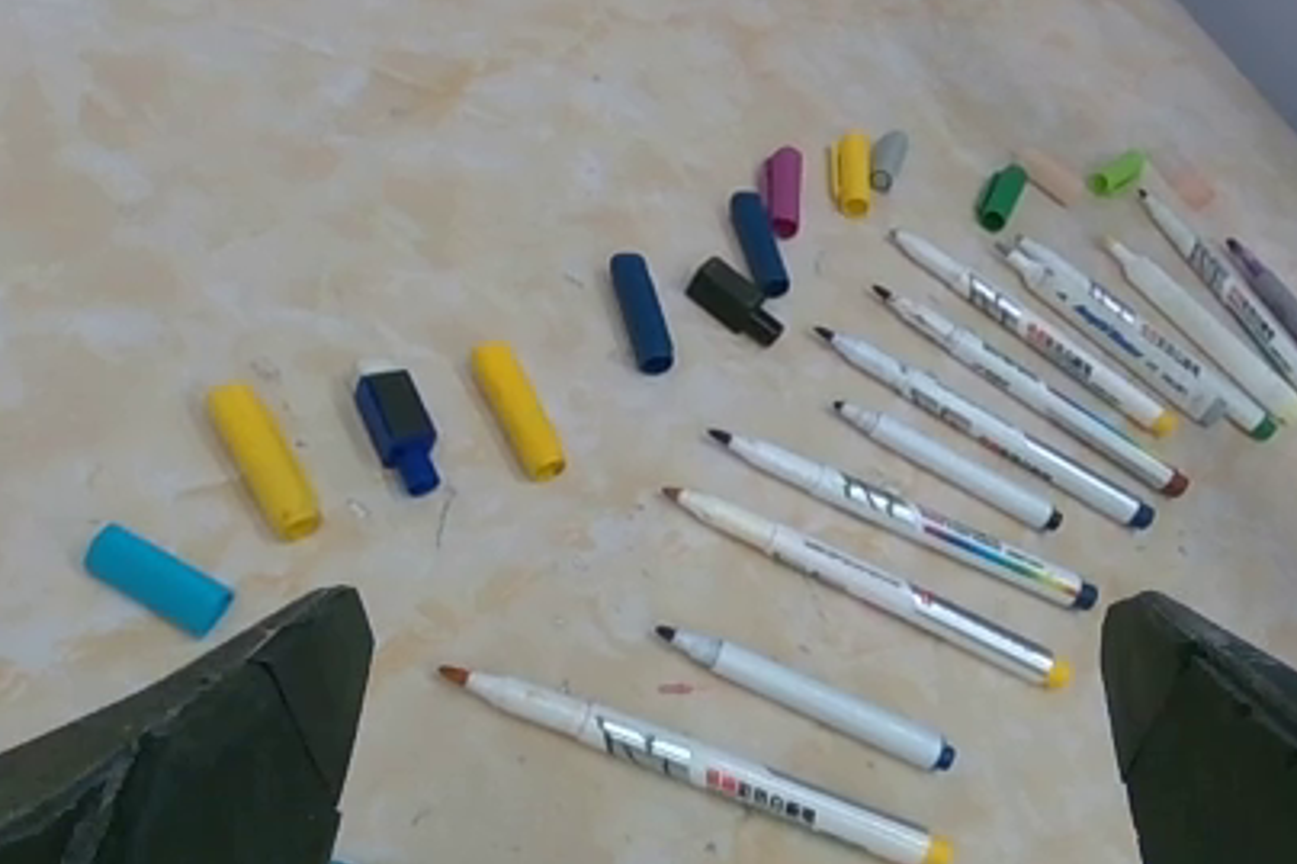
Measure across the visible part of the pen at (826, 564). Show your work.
Physical size: about 13.2 cm
Edge pixels: (668, 491), (1067, 676)
Size in pixels = sqrt((1067 - 668)^2 + (676 - 491)^2) = 440 px
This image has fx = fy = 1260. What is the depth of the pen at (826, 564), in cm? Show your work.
Depth = focal length * physical size / size in pixels = 1260 * 13.2 / 440 = 37.8 cm
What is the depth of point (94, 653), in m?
0.265
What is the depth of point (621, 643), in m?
0.323
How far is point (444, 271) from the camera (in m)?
0.375
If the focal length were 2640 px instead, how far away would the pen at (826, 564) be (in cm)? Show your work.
Depth = focal length * physical size / size in pixels = 2640 * 13.2 / 440 = 79.2 cm
